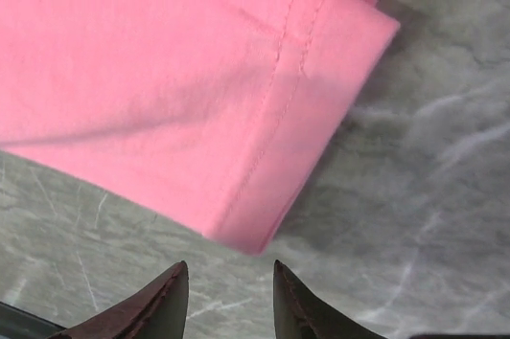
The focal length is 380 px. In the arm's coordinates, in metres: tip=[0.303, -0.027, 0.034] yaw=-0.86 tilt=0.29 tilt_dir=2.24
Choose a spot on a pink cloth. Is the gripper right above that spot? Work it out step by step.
Pink cloth: pixel (197, 107)
Going straight down, the gripper lands at: (236, 253)
Gap right in the image ≈ -0.013 m
Gap up in the image ≈ 0.064 m
Image right, in the arm's axes = (cos(yaw), sin(yaw)) = (cos(-0.86), sin(-0.86)) = (0.652, -0.758)
Image up, in the arm's axes = (-sin(yaw), cos(yaw)) = (0.758, 0.652)
Move = gap right × image right + gap up × image up = -0.013 × (0.652, -0.758) + 0.064 × (0.758, 0.652) = (0.040, 0.052) m
New position = tip + move = (0.303, -0.027) + (0.040, 0.052) = (0.343, 0.025) m
Length of the move = √(0.040² + 0.052²) = 0.066 m
Lined up (within 0.02 m)? 0.066 ≥ 0.02, so no
